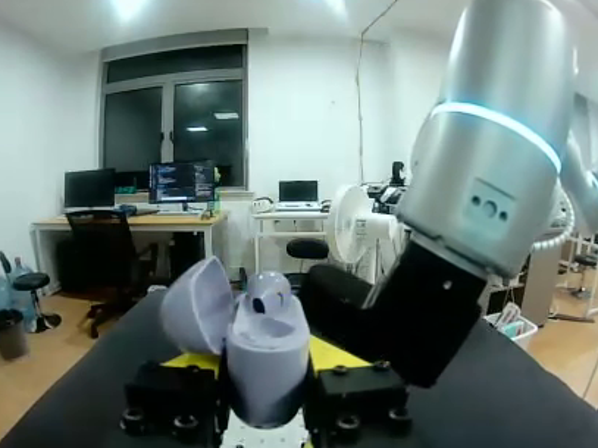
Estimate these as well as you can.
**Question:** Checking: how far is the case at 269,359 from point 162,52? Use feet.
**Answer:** 11.5 ft

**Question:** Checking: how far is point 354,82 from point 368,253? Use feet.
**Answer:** 7.0 ft

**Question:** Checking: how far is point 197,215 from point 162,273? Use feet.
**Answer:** 1.8 ft

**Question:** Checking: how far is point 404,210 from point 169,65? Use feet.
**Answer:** 11.0 ft

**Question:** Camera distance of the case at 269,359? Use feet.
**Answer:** 0.3 ft

